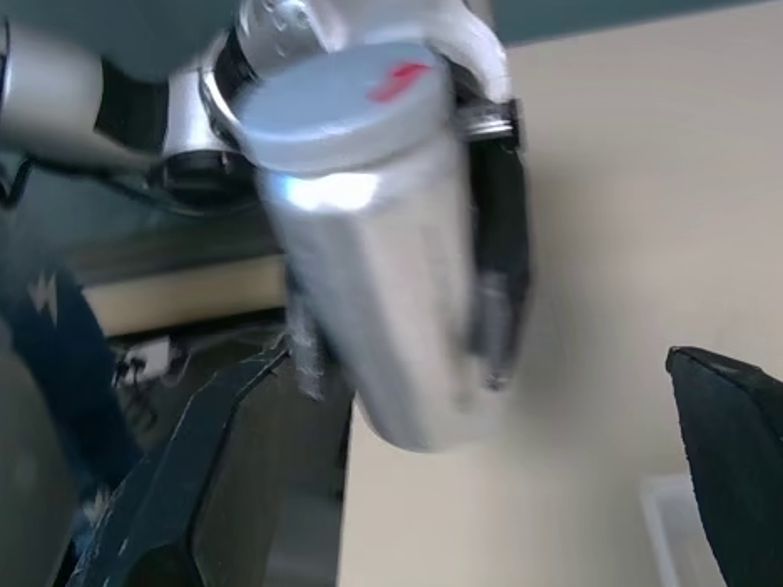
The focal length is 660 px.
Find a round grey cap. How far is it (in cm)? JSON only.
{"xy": [353, 107], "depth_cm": 15.1}
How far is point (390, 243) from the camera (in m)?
0.165
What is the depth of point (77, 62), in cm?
33.6
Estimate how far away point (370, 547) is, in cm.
34.4
